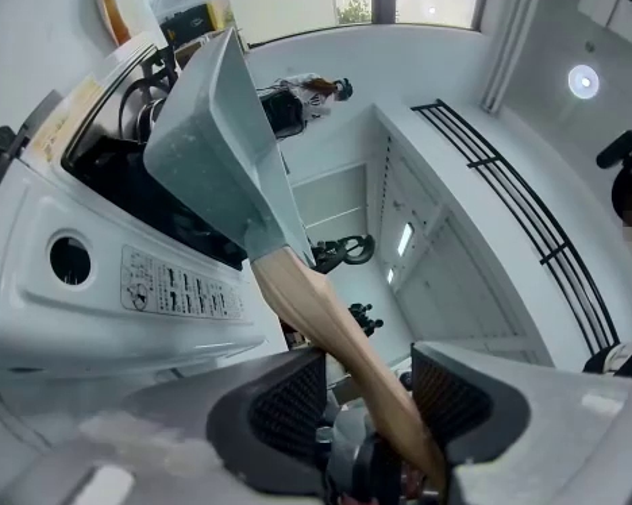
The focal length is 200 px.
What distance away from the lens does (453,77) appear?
2.234 meters

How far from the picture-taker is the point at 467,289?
2.440 metres

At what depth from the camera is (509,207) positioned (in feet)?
5.616

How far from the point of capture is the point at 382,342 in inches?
214.73

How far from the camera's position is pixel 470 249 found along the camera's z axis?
2114 millimetres

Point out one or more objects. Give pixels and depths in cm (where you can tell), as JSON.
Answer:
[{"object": "stove", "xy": [88, 285]}, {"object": "pan", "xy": [218, 149]}, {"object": "handle", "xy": [330, 336], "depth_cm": 12.0}]

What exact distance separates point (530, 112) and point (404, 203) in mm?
2977

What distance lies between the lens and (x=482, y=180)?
192.7cm

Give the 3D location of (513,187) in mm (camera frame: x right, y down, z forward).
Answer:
(2518, -847, 1782)

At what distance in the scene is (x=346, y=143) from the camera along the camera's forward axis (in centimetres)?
334.0

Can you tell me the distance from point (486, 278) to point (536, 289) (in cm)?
71.0

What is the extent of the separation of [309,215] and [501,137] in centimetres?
431.4

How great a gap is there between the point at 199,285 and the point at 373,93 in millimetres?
3566

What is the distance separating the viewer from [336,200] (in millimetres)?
4685

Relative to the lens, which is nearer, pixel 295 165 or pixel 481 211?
pixel 481 211

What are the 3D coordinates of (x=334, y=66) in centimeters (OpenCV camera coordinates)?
(12.1, -250.4, 215.7)

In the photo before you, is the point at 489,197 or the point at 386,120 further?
the point at 386,120

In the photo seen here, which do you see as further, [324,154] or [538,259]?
[324,154]
